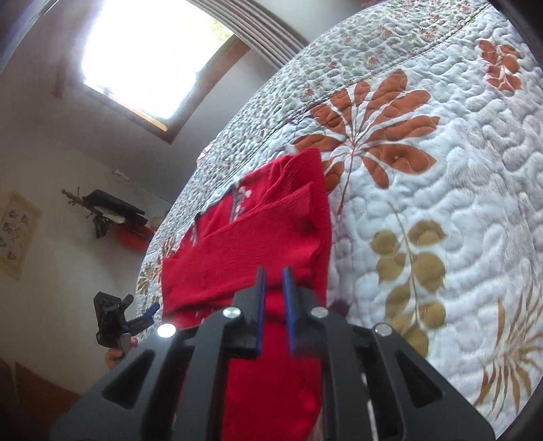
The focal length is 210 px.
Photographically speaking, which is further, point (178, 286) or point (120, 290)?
point (120, 290)

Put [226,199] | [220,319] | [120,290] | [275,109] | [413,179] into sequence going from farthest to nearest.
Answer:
[120,290]
[226,199]
[275,109]
[413,179]
[220,319]

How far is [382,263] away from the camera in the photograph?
0.424 feet

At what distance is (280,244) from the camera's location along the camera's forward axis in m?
0.196

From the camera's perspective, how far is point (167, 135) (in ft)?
6.458

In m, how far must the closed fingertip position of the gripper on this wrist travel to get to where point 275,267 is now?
0.063

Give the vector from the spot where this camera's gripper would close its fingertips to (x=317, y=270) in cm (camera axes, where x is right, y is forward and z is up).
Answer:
(3.4, 3.3, -0.2)

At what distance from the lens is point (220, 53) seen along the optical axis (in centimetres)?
134.8

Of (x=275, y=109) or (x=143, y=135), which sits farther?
(x=143, y=135)

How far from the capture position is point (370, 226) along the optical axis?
0.483 ft

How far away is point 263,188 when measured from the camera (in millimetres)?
256

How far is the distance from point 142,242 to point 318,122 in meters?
2.454

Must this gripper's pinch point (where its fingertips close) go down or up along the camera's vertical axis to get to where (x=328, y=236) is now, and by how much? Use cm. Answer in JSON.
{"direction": "up", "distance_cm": 2.5}

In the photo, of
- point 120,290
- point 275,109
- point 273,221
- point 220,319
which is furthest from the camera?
point 120,290

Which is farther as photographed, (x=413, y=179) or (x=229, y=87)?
(x=229, y=87)

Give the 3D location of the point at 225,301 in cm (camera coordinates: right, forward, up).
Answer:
(-5.9, 24.2, -9.8)

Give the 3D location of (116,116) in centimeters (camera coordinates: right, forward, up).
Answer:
(-176.1, 161.9, 120.0)

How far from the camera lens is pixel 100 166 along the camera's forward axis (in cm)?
198.2

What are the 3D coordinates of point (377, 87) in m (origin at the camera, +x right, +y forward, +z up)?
(0.115, 0.173, 0.150)

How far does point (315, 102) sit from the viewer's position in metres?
0.231

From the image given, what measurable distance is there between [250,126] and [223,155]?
0.291 ft

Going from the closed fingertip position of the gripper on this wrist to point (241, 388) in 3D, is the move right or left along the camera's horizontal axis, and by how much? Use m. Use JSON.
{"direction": "left", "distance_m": 0.034}

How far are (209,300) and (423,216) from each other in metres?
0.266

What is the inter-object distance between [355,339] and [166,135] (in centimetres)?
248.0

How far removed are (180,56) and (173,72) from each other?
0.188 metres

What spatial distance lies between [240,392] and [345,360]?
188mm

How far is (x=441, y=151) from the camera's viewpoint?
113 mm
